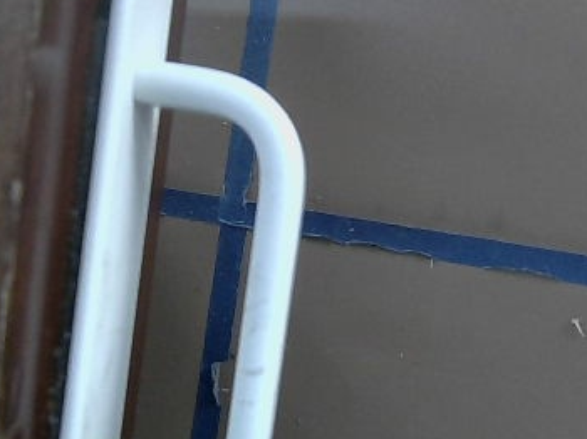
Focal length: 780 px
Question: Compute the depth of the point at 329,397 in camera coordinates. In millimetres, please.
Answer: 270

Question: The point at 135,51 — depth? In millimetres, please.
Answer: 131

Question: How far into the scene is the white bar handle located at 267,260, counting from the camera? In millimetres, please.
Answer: 131

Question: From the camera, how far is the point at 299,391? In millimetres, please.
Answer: 272

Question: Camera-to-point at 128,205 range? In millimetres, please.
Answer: 136

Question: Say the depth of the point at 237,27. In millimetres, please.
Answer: 275

